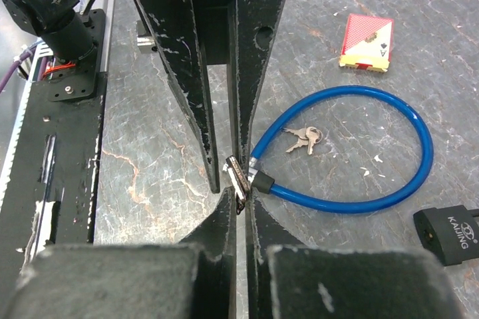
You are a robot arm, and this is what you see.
### Which of the black padlock or the silver key at pixel (302, 142) could be slid left, as the camera sees it, without getting any closer to the other?
the silver key

### From the camera's viewpoint, should the black padlock be moved right or left to close the sideways gap to the silver key at pixel (302, 142)?
left

### A graduated filter darkens the photo progressively toward its top edge. Which of the silver key at pixel (302, 142) or the black padlock gets darkened more?
the silver key

### With a gradient filter shading the upper part of the frame, which of the silver key at pixel (302, 142) or the black padlock receives heavier shading?
the silver key

